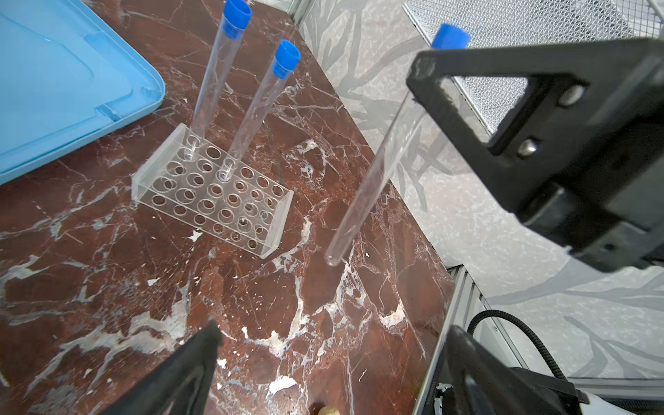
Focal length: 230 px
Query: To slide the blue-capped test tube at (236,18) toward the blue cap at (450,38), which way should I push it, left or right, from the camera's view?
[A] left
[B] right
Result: [B]
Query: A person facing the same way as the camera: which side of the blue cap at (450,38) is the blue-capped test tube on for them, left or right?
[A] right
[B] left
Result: [B]
